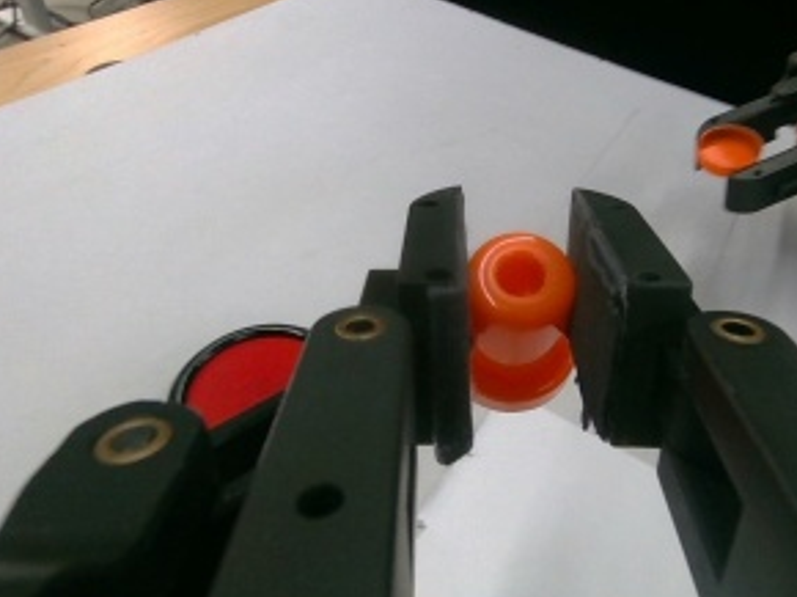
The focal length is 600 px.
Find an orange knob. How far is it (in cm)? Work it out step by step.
Location: (520, 279)
Edges: (520, 235), (520, 408)
Size in pixels = 408 − 235 = 173 px
Real size ≈ 3.1 cm
Depth = focal length × real size ÷ size in pixels = 600 × 3.1 ÷ 173 = 10.8 cm
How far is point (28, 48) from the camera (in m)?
0.406
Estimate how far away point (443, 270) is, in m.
0.083
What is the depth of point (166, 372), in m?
0.232
